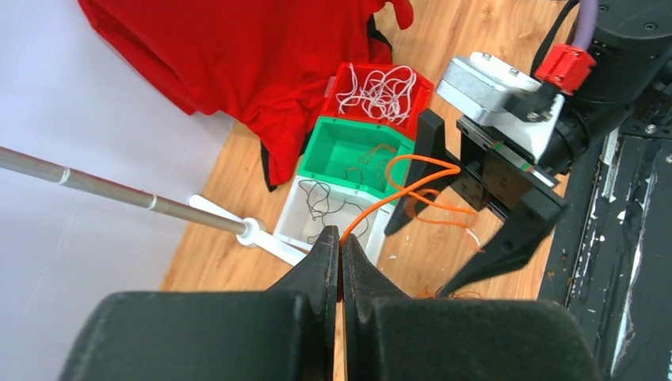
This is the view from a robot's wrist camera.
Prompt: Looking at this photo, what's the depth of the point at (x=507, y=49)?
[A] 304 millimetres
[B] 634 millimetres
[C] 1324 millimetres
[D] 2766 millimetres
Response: [B] 634 millimetres

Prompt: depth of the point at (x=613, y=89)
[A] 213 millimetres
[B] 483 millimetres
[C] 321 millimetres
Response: [A] 213 millimetres

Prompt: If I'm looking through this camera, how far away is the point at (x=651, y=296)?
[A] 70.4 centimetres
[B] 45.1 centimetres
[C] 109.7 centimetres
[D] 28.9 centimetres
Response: [B] 45.1 centimetres

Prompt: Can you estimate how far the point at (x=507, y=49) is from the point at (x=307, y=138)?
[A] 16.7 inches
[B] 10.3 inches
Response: [A] 16.7 inches

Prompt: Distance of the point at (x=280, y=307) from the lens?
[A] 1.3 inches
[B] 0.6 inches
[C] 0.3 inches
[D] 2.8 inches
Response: [A] 1.3 inches

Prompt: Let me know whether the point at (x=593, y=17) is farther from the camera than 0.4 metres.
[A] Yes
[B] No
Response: [B] No

